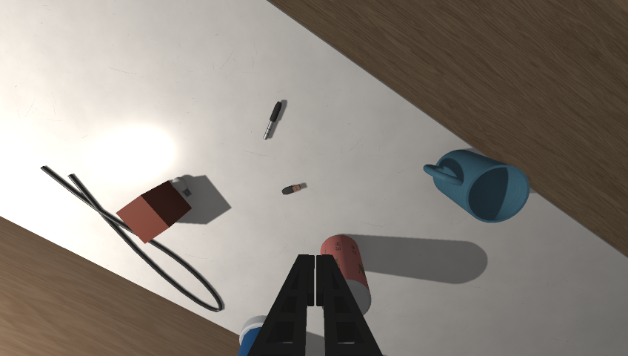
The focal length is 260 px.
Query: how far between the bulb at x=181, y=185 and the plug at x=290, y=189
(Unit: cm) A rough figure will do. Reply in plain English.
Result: Somewhere around 17 cm.
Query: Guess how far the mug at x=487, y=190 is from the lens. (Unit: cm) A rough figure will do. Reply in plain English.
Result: About 38 cm from the camera.
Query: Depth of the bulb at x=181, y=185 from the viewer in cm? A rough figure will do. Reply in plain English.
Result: 41 cm, roughly.
